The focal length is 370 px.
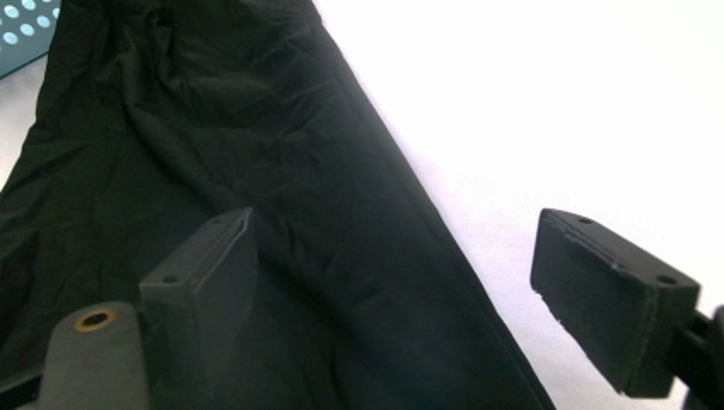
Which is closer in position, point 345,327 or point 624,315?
point 624,315

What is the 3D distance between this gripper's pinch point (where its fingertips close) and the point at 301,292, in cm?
7.0

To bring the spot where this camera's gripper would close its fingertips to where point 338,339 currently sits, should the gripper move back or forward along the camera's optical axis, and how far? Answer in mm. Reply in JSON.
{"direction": "forward", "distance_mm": 39}

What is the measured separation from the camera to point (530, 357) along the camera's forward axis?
134 mm

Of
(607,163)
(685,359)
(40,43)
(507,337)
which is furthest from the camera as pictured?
(40,43)

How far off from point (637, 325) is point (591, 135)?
0.15 m

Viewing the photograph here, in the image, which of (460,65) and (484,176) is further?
(460,65)

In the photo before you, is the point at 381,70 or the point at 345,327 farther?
the point at 381,70

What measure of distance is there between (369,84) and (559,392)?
0.19 metres

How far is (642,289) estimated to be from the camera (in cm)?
6.4

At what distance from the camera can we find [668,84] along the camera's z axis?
20.4 centimetres

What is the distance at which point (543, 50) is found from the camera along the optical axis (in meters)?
0.24

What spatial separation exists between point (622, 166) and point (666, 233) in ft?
0.12

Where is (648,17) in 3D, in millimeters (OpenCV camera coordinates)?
(188, -123, 242)

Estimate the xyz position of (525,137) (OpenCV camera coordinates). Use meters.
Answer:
(0.086, -0.035, 0.195)

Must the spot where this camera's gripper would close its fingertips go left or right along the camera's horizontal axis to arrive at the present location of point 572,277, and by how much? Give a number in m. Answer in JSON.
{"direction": "right", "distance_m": 0.038}

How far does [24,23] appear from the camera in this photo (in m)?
0.32

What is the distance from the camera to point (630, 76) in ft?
0.69

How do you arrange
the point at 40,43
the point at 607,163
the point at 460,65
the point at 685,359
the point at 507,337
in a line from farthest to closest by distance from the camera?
1. the point at 40,43
2. the point at 460,65
3. the point at 607,163
4. the point at 507,337
5. the point at 685,359

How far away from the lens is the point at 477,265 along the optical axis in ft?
0.52

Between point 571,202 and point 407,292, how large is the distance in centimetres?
8.6

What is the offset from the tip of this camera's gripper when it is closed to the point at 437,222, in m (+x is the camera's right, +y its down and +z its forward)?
(0.027, 0.002, 0.060)

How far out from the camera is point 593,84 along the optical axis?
21.2 cm

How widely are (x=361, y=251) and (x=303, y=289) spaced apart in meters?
0.03

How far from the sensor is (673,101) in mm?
195

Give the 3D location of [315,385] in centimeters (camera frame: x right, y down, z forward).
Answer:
(-1.8, 7.0, 14.3)

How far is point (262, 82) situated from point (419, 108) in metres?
0.10
